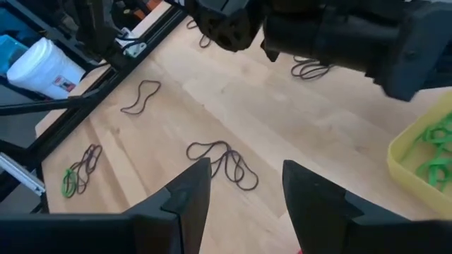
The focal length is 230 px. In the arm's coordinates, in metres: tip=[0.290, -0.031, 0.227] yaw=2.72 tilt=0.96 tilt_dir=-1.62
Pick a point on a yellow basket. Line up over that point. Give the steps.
Yellow basket: at (436, 198)
Going straight down, the gripper lands at: (320, 222)
Error right in the image ≈ 0.120 m
Error up in the image ≈ 0.014 m
Image right, in the arm's axes = (cos(yaw), sin(yaw)) = (cos(2.72), sin(2.72)) = (-0.912, 0.409)
Image up, in the arm's axes = (-sin(yaw), cos(yaw)) = (-0.409, -0.912)
Move = error right × image right + error up × image up = 0.120 × (-0.912, 0.409) + 0.014 × (-0.409, -0.912) = (-0.115, 0.036) m
New position = tip + move = (0.290, -0.031) + (-0.115, 0.036) = (0.175, 0.005) m
Distance to move = √((-0.115)² + 0.036²) = 0.121 m
Lined up already (within 0.02 m)? 0.121 ≥ 0.02, so no
